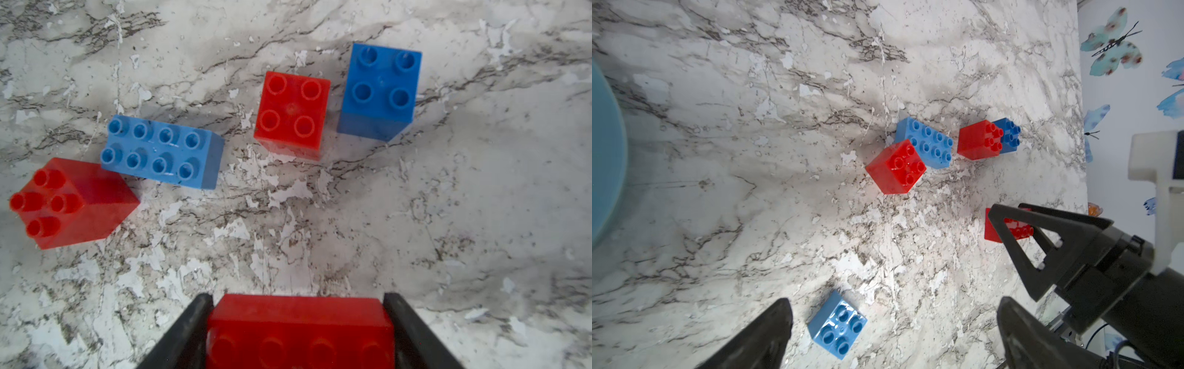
Q: Is it the red oblong lego brick @ 299,336 or the point at 587,305 that's farther from the camera?
A: point at 587,305
Q: Give an estimate of the distance between the red oblong lego brick @ 299,336 and the point at 344,333. Use m.
A: 0.012
Q: From where the camera is, is the point at 203,312 the more distant one compared to the point at 588,178?
A: no
